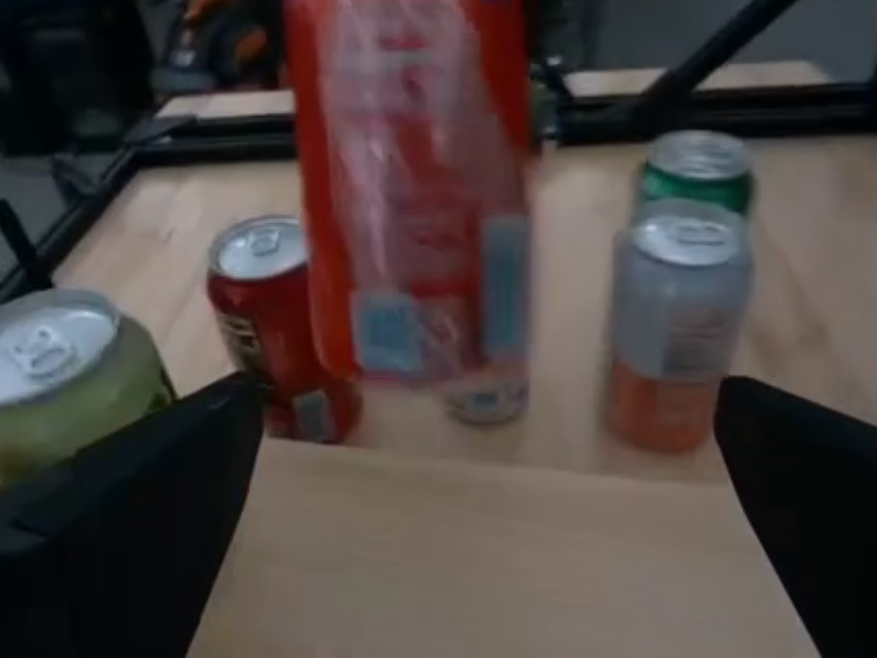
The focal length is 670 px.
### If the photo were cut vertically halfway between the green can at column 694, row 170 and the red Zero can at column 258, row 248, would the green can at column 694, row 170 be on the right or left piece?
A: right
B: left
A

### Which side should I shove the green can at column 694, row 170 from, left or right, so it slides out of the frame across the closer side edge?
A: left
B: right
A

